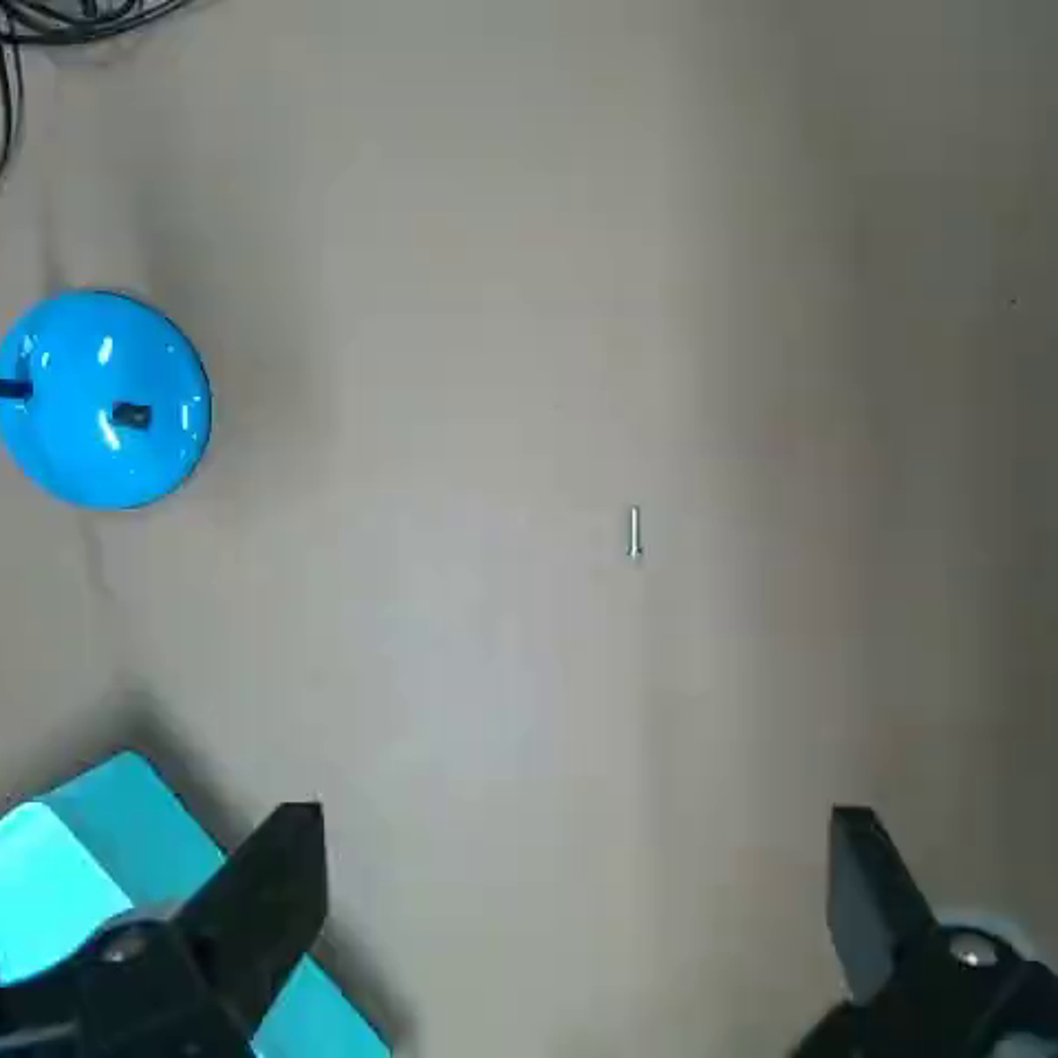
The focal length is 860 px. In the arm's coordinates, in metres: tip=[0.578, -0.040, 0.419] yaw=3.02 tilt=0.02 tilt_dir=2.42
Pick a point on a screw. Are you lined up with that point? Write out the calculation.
Screw: pixel (635, 534)
Going straight down, the gripper lands at: (617, 531)
Gap right in the image ≈ 0.011 m
Gap up in the image ≈ -0.002 m
Image right, in the arm's axes = (cos(yaw), sin(yaw)) = (cos(3.02), sin(3.02)) = (-0.993, 0.121)
Image up, in the arm's axes = (-sin(yaw), cos(yaw)) = (-0.121, -0.993)
Move = gap right * image right + gap up * image up = 0.011 * (-0.993, 0.121) + (-0.002) * (-0.121, -0.993) = (-0.011, 0.003) m
New position = tip + move = (0.578, -0.040) + (-0.011, 0.003) = (0.567, -0.037) m
Length of the move = sqrt((-0.011)^2 + 0.003^2) = 0.011 m
Lined up (within 0.02 m)? 0.011 < 0.02, so yes
